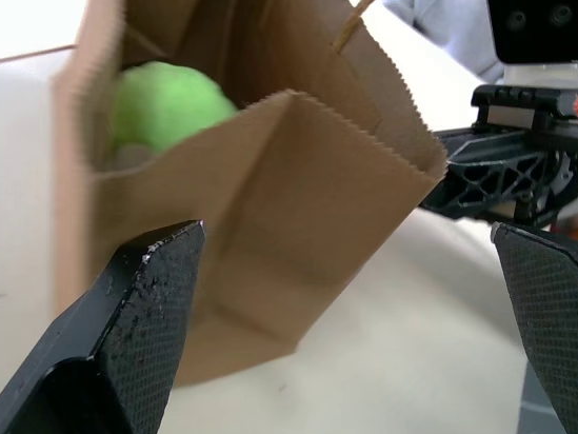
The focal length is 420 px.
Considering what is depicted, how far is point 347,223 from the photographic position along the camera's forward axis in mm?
119

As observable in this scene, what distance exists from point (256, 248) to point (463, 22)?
0.786 meters

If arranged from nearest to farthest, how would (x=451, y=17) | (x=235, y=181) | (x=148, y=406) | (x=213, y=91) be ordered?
(x=148, y=406)
(x=235, y=181)
(x=213, y=91)
(x=451, y=17)

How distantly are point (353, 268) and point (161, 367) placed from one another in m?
0.076

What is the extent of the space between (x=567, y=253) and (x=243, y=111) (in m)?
0.069

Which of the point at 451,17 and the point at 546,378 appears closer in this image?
the point at 546,378

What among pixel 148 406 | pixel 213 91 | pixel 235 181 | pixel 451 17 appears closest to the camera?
pixel 148 406

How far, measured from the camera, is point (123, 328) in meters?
0.062

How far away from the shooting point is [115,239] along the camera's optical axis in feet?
0.292

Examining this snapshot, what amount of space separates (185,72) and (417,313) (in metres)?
0.194

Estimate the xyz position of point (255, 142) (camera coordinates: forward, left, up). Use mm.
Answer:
(98, 8, 17)

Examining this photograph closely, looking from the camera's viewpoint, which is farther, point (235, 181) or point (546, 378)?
point (235, 181)

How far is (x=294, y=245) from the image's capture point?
0.413 ft

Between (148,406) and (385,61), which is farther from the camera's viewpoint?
(385,61)

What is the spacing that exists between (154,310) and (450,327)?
0.772ft

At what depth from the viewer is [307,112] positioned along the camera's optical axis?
3.74 inches

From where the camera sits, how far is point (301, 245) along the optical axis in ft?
0.414

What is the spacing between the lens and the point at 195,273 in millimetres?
90

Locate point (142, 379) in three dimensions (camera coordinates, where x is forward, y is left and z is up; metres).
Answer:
(0.067, 0.023, -0.026)

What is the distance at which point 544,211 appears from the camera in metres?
0.166

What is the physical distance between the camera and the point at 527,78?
18.3cm

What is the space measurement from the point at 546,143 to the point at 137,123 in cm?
15.0

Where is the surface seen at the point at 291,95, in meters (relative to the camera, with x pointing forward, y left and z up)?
(0.092, 0.000, 0.027)
